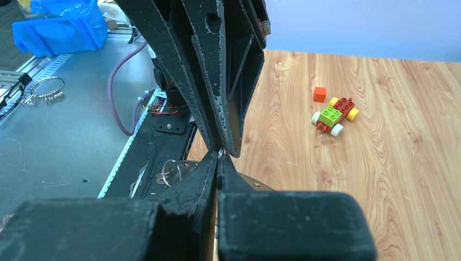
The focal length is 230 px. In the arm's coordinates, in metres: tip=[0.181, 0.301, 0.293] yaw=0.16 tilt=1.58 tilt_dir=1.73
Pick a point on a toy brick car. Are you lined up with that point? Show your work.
Toy brick car: at (341, 110)
Spot straight below the gripper: (226, 255)
Offset right in the picture ≈ 0.245 m
Offset up in the picture ≈ 0.273 m
Picture right, in the arm's axes = (cos(yaw), sin(yaw)) = (cos(0.16), sin(0.16)) = (0.987, 0.159)
Picture up, in the arm's axes = (-sin(yaw), cos(yaw)) = (-0.159, 0.987)
Move = offset right * picture right + offset up * picture up = 0.245 * (0.987, 0.159) + 0.273 * (-0.159, 0.987) = (0.198, 0.308) m
Target = tip + move = (0.181, 0.301) + (0.198, 0.308) = (0.379, 0.609) m
Distance to move = sqrt(0.198^2 + 0.308^2) = 0.366 m
Lined up (within 0.02 m)? 0.366 >= 0.02, so no
